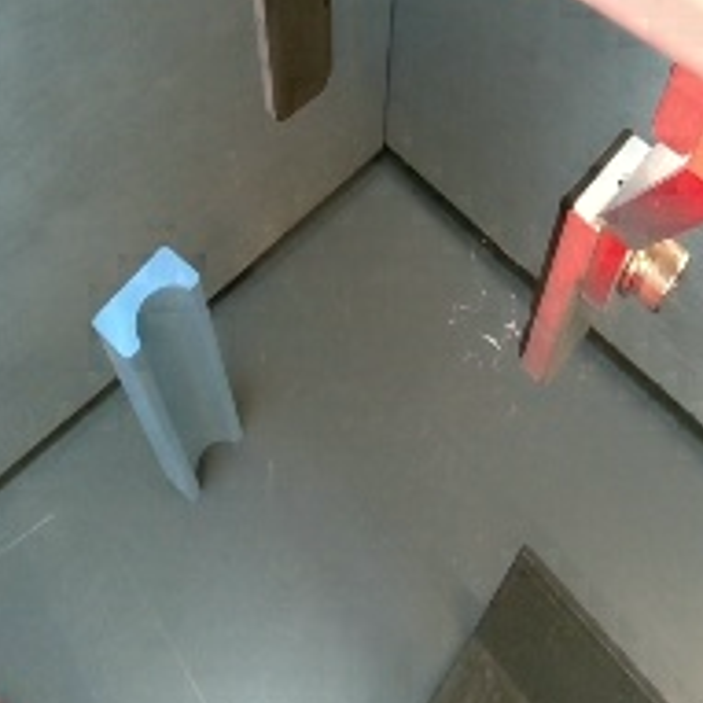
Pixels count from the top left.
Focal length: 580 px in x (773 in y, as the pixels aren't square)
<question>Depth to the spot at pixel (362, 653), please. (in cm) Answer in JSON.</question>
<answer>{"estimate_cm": 27}</answer>
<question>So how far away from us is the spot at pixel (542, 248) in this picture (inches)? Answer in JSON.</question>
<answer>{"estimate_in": 14}</answer>
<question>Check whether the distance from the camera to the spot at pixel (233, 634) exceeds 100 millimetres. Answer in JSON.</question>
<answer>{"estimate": true}</answer>
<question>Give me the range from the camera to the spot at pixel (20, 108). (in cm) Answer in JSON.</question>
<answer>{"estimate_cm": 30}</answer>
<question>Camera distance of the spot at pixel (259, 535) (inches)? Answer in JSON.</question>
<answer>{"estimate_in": 12}</answer>
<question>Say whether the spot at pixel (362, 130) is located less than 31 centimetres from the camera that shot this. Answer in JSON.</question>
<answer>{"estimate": false}</answer>
